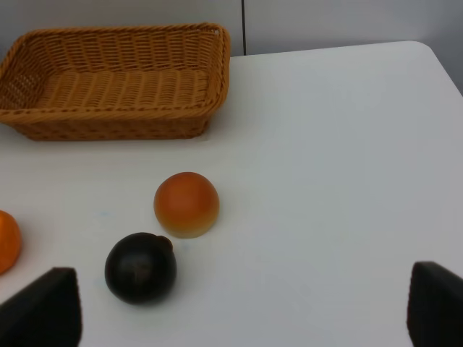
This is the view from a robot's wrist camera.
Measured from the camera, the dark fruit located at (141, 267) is 15 in away.
